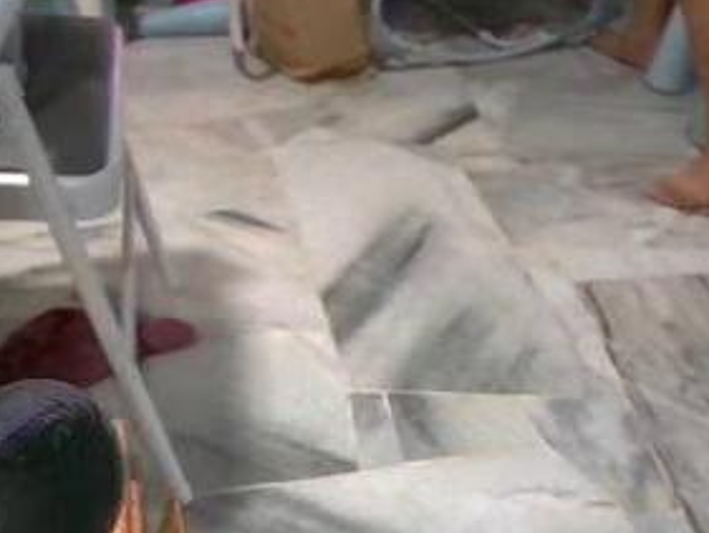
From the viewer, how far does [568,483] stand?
3.793 feet

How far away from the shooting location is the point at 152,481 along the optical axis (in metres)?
1.091

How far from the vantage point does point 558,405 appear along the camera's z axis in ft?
4.154

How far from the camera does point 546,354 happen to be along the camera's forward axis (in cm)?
135.0

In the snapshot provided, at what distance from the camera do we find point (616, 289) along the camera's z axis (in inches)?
58.39

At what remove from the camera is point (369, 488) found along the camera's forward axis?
3.717 ft

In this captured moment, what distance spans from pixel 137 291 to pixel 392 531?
526 mm

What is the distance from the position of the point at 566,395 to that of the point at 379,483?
291mm

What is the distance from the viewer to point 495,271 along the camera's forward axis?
4.922 ft

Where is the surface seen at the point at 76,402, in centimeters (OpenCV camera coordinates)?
(-2.6, 1.3, 9.6)

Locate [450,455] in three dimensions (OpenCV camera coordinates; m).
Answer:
(0.112, 0.222, 1.183)

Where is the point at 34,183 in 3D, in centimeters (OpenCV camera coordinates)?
(-26.0, -6.6, 84.2)

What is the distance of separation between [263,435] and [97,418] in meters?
1.110

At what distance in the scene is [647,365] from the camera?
1.344 m

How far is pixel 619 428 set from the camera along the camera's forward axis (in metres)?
1.242
